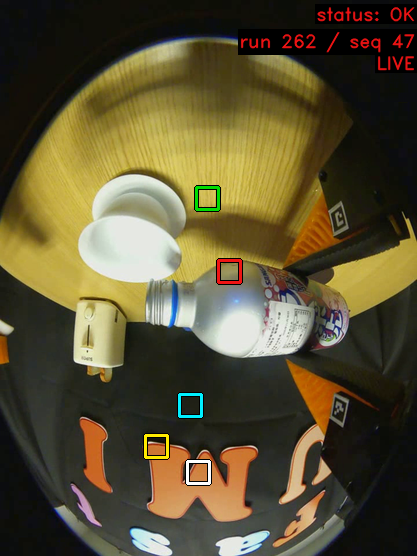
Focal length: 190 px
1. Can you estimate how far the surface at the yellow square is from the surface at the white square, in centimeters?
16.7 centimeters.
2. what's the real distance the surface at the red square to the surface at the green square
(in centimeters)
8.5 centimeters.
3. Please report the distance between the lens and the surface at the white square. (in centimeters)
31.1 centimeters.
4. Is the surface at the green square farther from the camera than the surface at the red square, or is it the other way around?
The surface at the green square.
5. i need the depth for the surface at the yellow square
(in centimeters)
35.5 centimeters.
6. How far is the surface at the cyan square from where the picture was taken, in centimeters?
43.6 centimeters.
